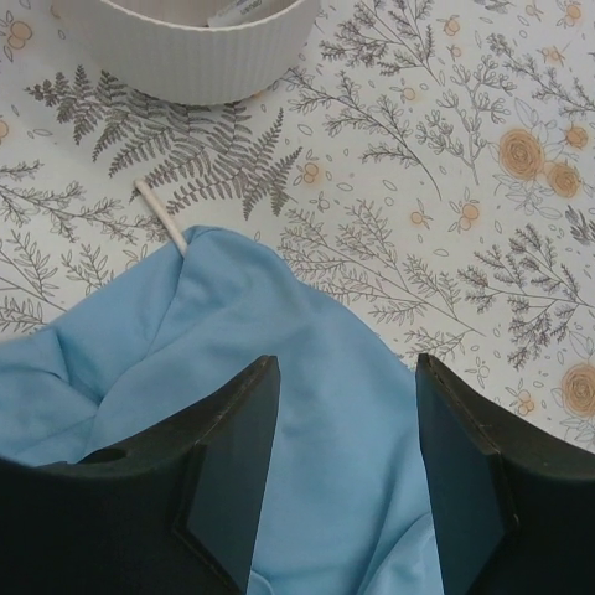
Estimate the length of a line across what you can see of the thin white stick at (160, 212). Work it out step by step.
Actual size ≈ 4.9 cm
Endpoints: (138, 179), (186, 249)
Apparent size = √((186 - 138)² + (249 - 179)²) = 85 px
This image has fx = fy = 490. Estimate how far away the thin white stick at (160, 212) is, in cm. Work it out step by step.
Depth = focal length · actual size / apparent size = 490 · 4.9 / 85 = 28.2 cm
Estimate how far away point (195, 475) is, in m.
0.071
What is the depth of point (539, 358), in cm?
35.1
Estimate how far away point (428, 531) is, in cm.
27.0
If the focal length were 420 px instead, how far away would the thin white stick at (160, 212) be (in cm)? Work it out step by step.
Depth = focal length · actual size / apparent size = 420 · 4.9 / 85 = 24.2 cm
